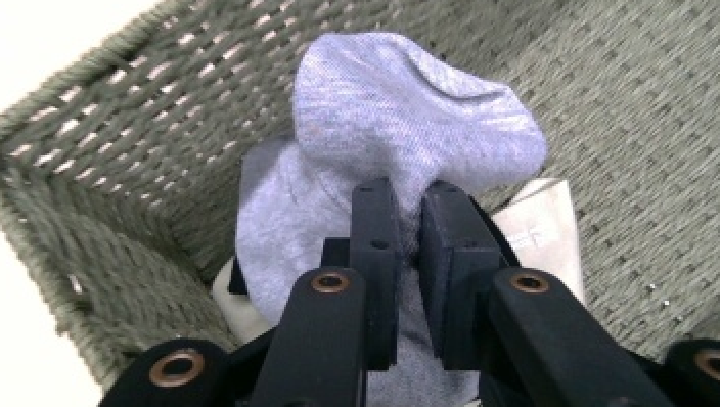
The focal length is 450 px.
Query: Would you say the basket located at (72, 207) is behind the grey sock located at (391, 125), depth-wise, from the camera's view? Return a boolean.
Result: True
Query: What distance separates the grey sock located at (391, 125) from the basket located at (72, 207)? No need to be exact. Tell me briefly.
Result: Straight line: 0.13 m.
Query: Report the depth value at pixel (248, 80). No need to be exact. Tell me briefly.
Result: Close to 0.20 m.
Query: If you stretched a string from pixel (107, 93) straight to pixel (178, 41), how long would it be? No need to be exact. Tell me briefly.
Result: That's roughly 0.03 m.
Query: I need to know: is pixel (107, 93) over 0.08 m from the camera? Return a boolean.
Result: True
